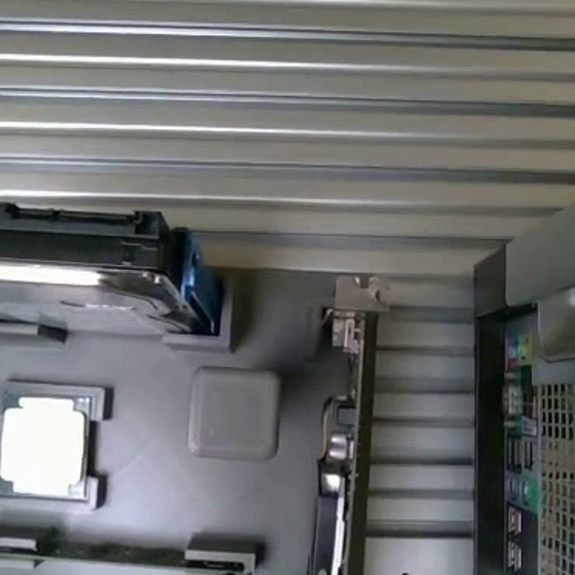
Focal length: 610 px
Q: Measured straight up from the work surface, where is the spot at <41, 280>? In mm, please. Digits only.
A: 154
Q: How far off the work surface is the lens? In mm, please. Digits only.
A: 340
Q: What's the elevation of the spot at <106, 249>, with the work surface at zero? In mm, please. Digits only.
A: 157
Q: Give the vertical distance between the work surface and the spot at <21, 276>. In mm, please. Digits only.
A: 154
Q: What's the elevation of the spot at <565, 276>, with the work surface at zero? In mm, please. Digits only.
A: 112
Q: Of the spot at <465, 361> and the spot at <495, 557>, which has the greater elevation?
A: spot at <495, 557>
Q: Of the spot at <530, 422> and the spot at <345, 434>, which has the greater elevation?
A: spot at <345, 434>
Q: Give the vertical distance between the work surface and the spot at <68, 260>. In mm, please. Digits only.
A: 157
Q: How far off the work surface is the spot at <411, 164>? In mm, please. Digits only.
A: 0
